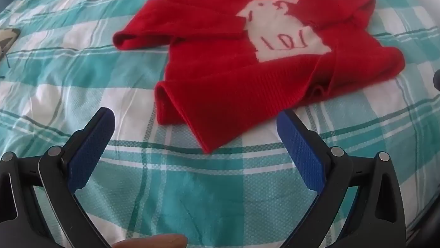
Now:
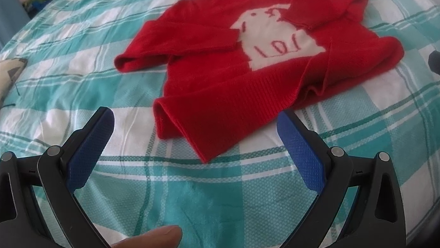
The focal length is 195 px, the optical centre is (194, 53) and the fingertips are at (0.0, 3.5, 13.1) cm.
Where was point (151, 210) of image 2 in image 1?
[147, 201]
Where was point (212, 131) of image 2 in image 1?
[216, 121]
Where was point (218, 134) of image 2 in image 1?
[222, 125]
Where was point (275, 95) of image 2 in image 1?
[283, 89]
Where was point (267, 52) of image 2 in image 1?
[274, 45]
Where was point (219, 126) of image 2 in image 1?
[223, 116]
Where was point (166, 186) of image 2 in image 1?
[164, 176]
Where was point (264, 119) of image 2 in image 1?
[269, 113]
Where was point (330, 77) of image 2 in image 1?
[336, 78]
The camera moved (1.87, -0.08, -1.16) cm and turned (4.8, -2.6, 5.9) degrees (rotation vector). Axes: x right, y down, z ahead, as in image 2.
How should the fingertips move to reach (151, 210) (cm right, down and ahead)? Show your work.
In image 1: (147, 201)
Lens distortion: too large to triangulate
Estimated depth ≈ 13.6 cm
Right of the camera ≈ -4.0 cm
Down from the camera ≈ 14.8 cm
Offset = (right, down, depth) − fingertips = (-4.0, 14.8, 13.6) − (0.0, 3.5, 13.1) = (-4.0, 11.3, 0.5) cm
Would closing now pinch that exact spot? no
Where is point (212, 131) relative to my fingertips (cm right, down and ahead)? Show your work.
In image 1: (216, 121)
Lens distortion: small
Corrected for the turn = (216, 121) rotated by (-4.8, 2.6, -5.9) degrees = (234, 137)
Disparity in x = 234 − 212 = 22 px
Pixels from centre = 234 − 194 = 40 px
Depth = (focal length × move right − pixels from centre × move ahead) / disparity = (195 × 1.87 − 40 × (-1.16)) / 22 = (364.65 − (-46.4)) / 22 = 411.05 / 22 = 18.7 cm
Right of the camera ≈ 1.8 cm
Down from the camera ≈ 7.9 cm
Offset = (right, down, depth) − fingertips = (1.8, 7.9, 18.7) − (0.0, 3.5, 13.1) = (1.8, 4.4, 5.6) cm
Would closing now pinch that exact spot? no
